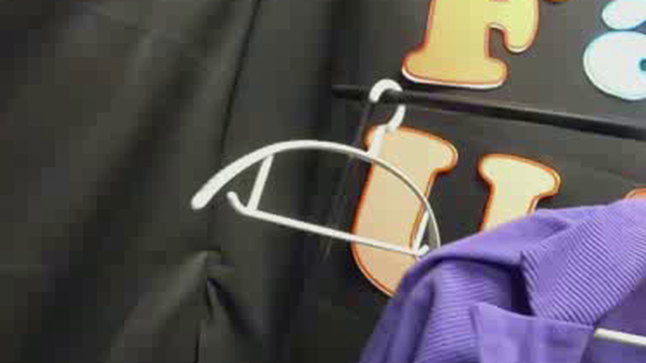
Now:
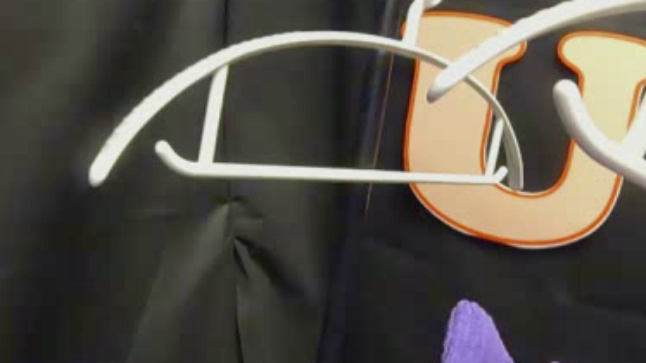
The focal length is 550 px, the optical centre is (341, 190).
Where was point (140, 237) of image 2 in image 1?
[136, 266]
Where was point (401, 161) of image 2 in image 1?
[348, 233]
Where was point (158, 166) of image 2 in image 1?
[160, 211]
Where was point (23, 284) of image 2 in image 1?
[51, 281]
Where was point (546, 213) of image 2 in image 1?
hidden
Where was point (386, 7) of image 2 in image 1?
[360, 128]
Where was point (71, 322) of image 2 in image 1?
[75, 319]
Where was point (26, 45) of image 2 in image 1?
[93, 102]
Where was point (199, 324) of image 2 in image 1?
[165, 342]
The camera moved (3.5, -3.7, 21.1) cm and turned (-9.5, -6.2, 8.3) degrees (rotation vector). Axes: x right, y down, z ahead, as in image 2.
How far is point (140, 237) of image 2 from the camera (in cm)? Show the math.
Same point in image 1: (136, 266)
Lens distortion: too large to triangulate
Estimated depth ≈ 66.9 cm
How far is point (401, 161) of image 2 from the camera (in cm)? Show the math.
Same point in image 1: (348, 233)
Lens distortion: too large to triangulate
Estimated depth ≈ 72.6 cm
